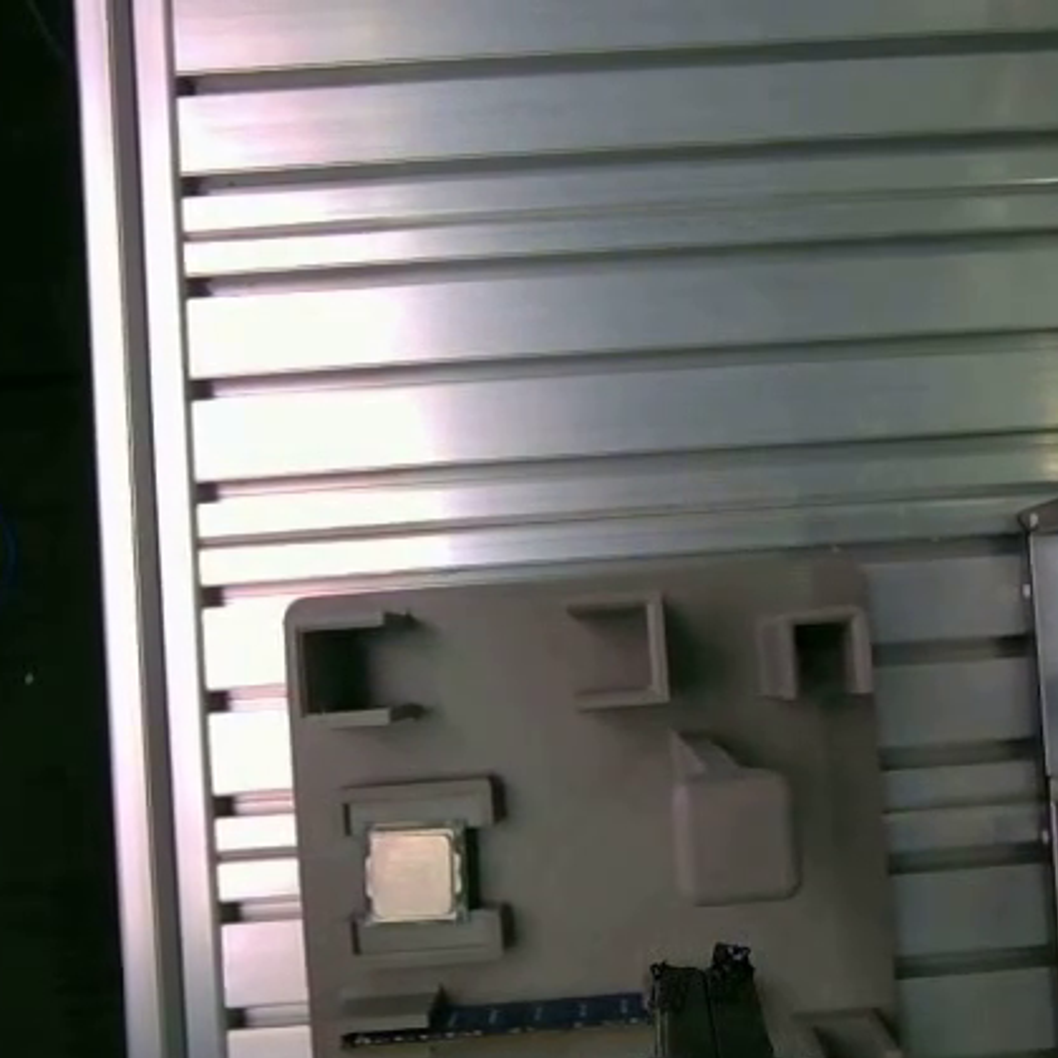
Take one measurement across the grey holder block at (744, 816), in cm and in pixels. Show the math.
Real span ≈ 2.8 cm
Endpoints: (673, 819), (791, 815)
Span in pixels = √((791 - 673)² + (819 - 815)²) = 118 px
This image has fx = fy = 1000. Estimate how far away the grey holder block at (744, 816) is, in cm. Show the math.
Distance from the camera = focal length × real span / span in pixels = 1000 × 2.8 / 118 = 23.7 cm
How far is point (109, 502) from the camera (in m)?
0.378
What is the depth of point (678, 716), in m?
0.374
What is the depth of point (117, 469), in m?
0.378
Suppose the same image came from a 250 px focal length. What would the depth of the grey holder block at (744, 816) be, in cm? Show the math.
Distance from the camera = focal length × real span / span in pixels = 250 × 2.8 / 118 = 5.9 cm
